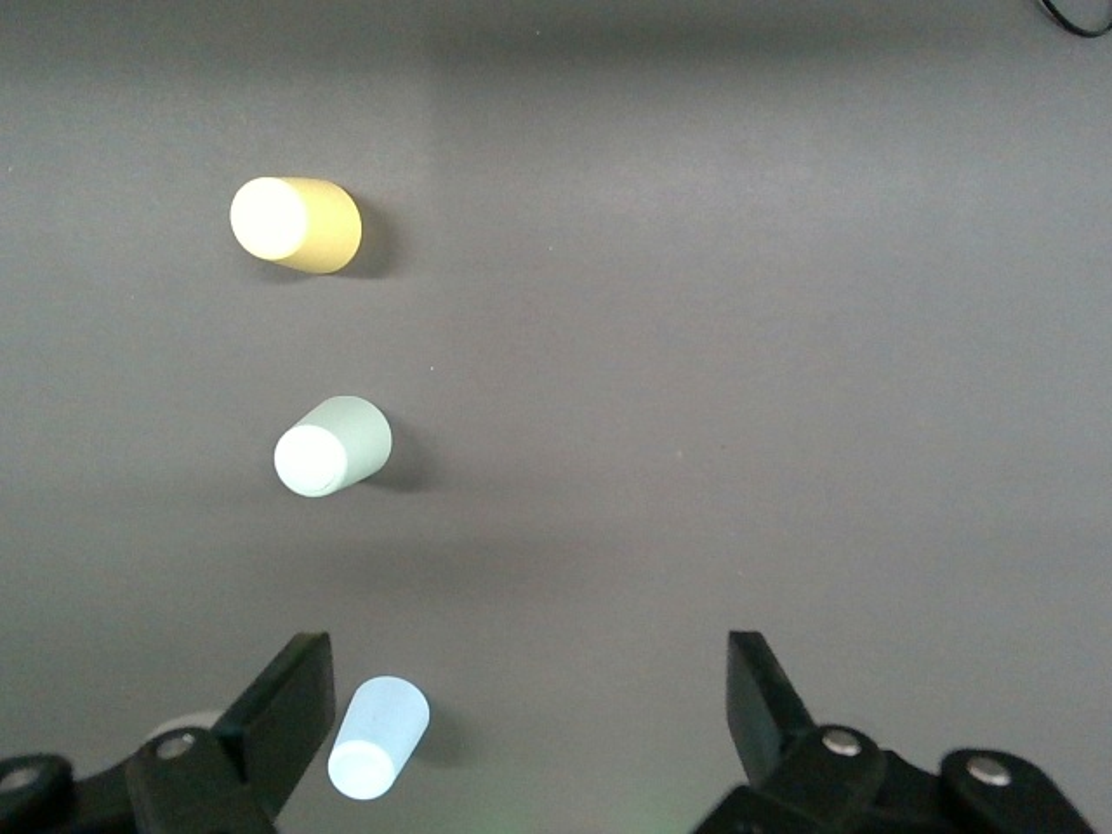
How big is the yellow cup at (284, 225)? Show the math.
Real size ≈ 10.1 cm
Edge pixels: (231, 225), (360, 225)
Size in the image = 360 − 231 = 129 px
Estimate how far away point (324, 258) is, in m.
0.521
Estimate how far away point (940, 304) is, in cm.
54.2
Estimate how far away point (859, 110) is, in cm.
51.5
